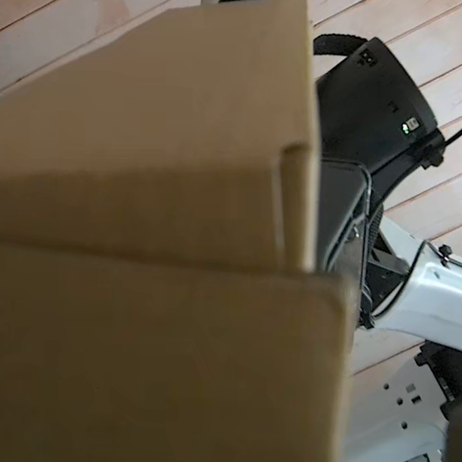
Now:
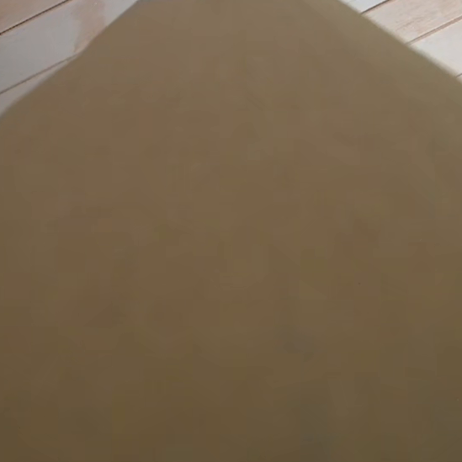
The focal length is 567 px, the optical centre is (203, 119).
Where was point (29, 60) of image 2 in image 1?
[50, 43]
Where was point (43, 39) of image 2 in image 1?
[64, 22]
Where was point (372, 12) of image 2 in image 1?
out of view
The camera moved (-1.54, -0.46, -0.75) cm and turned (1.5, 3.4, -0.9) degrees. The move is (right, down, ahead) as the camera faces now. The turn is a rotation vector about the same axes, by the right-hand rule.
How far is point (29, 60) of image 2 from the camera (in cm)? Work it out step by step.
Same point in image 1: (50, 43)
Lens distortion: small, but non-square pixels can throw off triangulation
Depth ≈ 77.7 cm
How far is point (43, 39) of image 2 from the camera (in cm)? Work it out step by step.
Same point in image 1: (64, 22)
Lens distortion: small, but non-square pixels can throw off triangulation
Depth ≈ 77.3 cm
